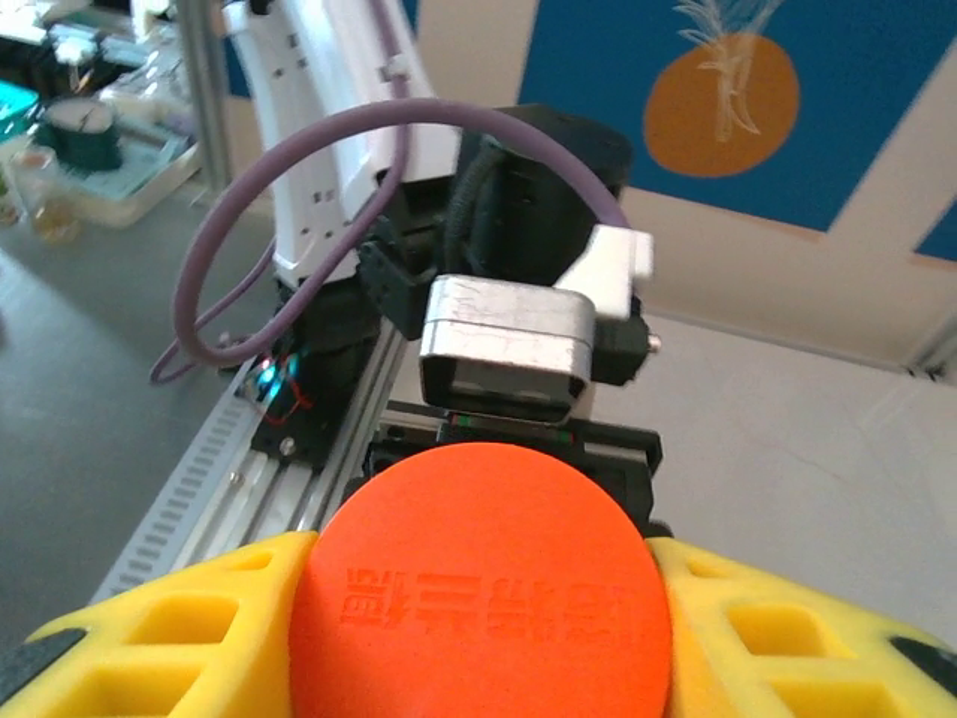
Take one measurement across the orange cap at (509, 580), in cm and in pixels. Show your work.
True size ≈ 4.6 cm
Edges: (301, 580), (660, 580)
Apparent size = 660 - 301 = 359 px
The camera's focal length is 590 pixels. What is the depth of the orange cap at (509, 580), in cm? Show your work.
Distance = focal length · true size / apparent size = 590 · 4.6 / 359 = 7.6 cm
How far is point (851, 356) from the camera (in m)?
0.82
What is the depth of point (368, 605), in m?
0.07
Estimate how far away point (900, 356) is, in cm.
83.9
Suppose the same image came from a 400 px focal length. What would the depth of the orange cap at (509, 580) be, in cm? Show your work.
Distance = focal length · true size / apparent size = 400 · 4.6 / 359 = 5.1 cm
